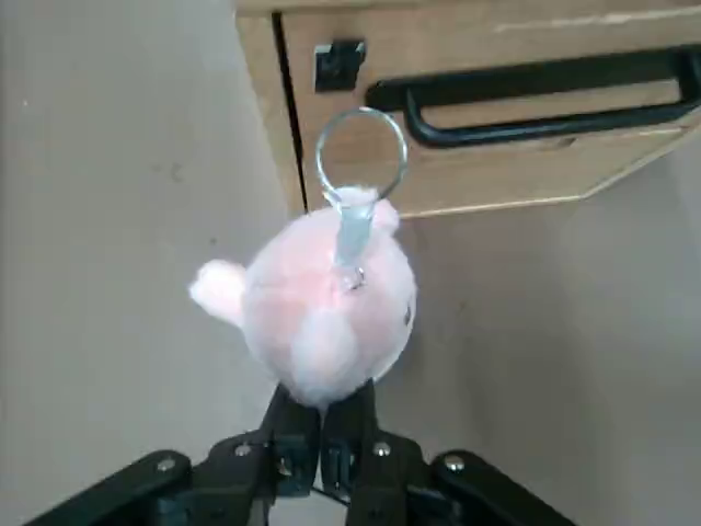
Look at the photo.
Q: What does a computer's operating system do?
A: It manages the computer's hardware and lets other programs run on it.
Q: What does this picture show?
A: It shows a black gripper at a small pink plush toy with a metal ring, near a light wooden piece with a black handle.
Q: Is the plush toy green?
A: No, the plush toy is pale pink.
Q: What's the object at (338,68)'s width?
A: Roughly 2.1cm
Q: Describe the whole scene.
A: A black two-fingered gripper reaches up from the bottom of the view, with a fluffy pale-pink plush toy at its fingertips. The toy has a metal ring attached to it. Behind it are a plain grayish surface and a light wooden piece with a black handle.
